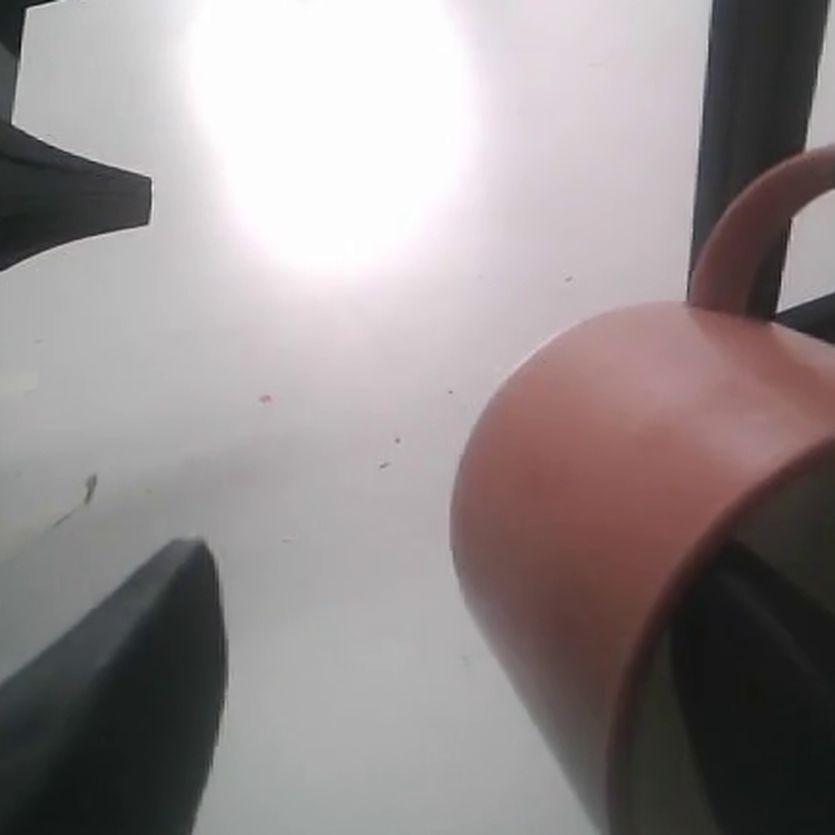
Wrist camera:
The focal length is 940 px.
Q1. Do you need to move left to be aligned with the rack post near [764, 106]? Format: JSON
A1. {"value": false}

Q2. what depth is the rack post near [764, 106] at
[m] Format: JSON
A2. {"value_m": 0.187}

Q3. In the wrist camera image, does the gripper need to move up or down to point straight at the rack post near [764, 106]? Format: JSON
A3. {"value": "up"}

